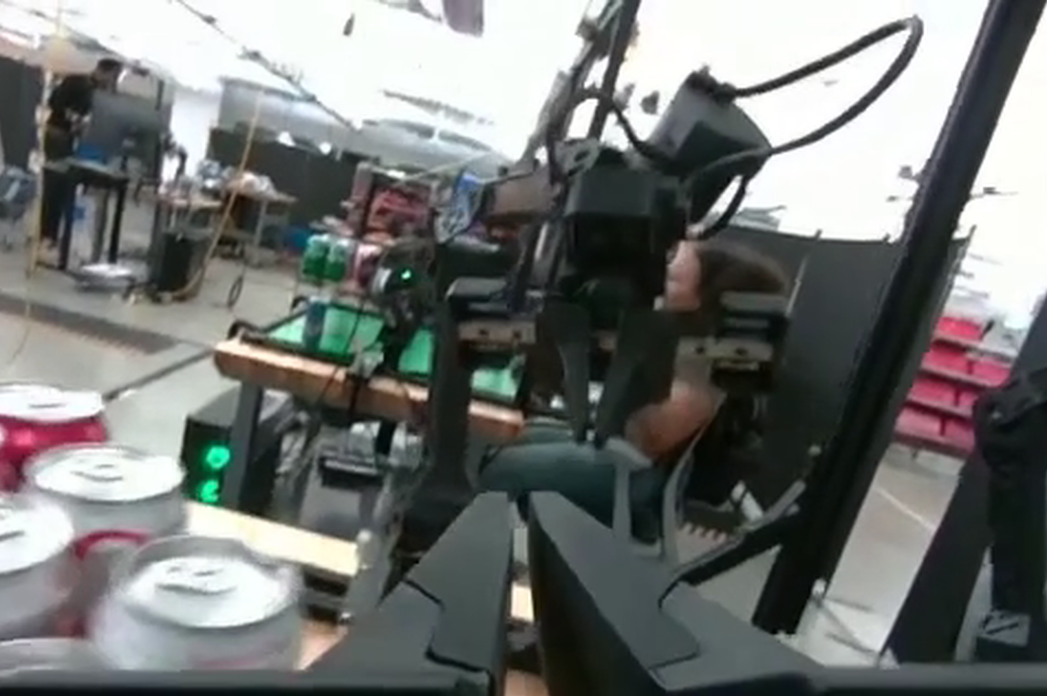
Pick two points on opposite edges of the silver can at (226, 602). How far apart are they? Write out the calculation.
Real size ≈ 5.8 cm
Opposite edges: (99, 604), (298, 601)
Apparent size = sqrt((298 - 99)^2 + (604 - 601)^2) = 199 px
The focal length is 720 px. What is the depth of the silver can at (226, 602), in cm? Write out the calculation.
Depth = focal length * real size / apparent size = 720 * 5.8 / 199 = 21.0 cm
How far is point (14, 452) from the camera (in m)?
0.291
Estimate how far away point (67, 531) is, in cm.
23.6
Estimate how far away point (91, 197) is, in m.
4.899
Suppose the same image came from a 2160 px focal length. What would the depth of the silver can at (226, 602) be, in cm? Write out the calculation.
Depth = focal length * real size / apparent size = 2160 * 5.8 / 199 = 63.0 cm
